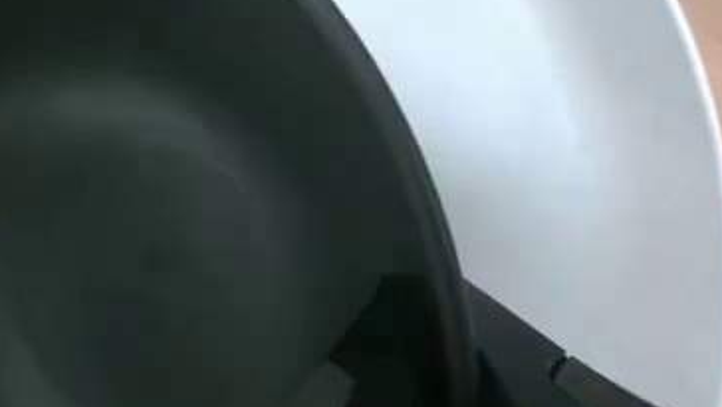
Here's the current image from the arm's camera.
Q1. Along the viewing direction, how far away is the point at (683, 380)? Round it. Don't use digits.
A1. twelve centimetres

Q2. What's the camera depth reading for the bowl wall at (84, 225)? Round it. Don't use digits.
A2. thirteen centimetres

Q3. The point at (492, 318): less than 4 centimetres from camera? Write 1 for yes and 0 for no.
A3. 0

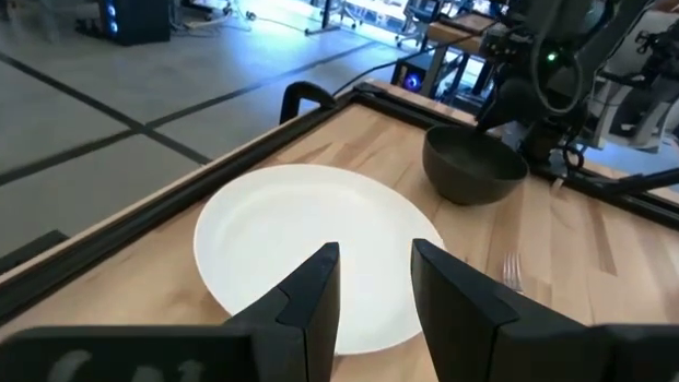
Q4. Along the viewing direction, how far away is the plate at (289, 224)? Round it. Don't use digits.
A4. thirty-nine centimetres

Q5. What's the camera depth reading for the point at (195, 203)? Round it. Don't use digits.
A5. thirty-nine centimetres

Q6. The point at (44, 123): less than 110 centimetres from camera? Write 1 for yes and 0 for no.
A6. 0

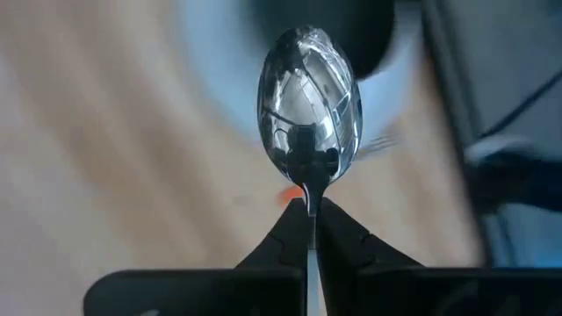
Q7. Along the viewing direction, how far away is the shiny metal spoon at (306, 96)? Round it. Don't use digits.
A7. ten centimetres

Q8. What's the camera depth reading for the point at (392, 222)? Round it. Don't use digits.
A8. thirty-six centimetres

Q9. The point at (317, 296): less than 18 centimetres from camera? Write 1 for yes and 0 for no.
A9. 0

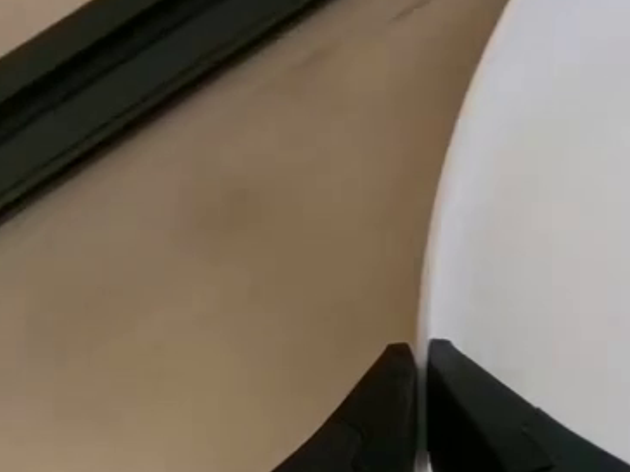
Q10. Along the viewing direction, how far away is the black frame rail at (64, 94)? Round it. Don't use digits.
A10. eleven centimetres

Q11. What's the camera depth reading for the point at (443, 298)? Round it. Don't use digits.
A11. twelve centimetres

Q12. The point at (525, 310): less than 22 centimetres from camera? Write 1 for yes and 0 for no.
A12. 1

